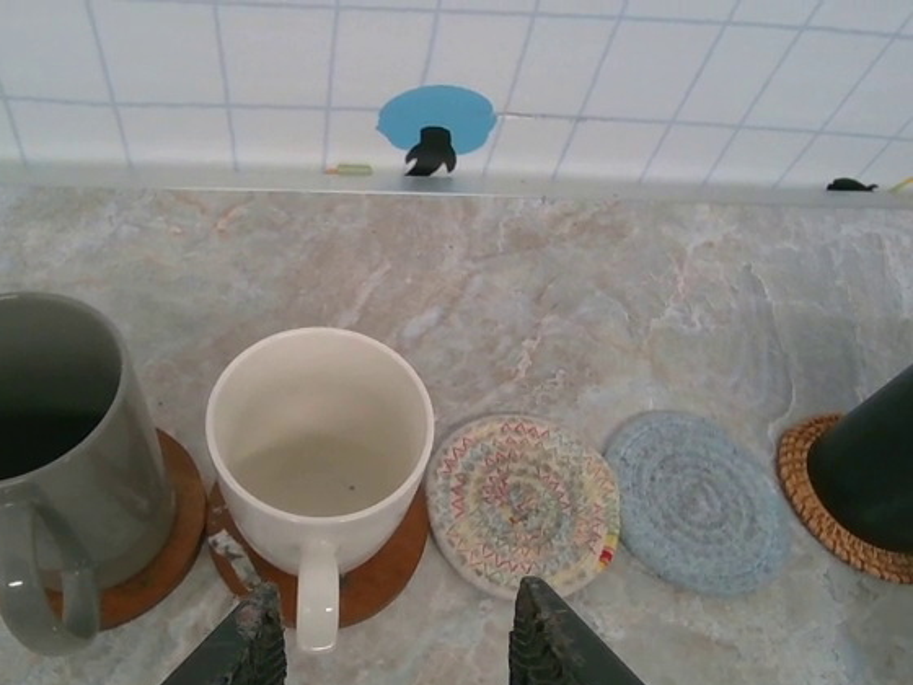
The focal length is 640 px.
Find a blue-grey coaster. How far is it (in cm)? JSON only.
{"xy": [705, 512], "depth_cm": 34.8}
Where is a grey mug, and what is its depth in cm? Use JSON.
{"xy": [8, 408], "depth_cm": 26.2}
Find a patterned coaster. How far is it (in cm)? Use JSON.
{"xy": [524, 501], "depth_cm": 34.0}
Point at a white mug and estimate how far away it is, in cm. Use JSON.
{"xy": [320, 416], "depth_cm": 28.7}
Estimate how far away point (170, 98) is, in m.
0.449
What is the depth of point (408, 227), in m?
0.458
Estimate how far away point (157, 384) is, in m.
0.363
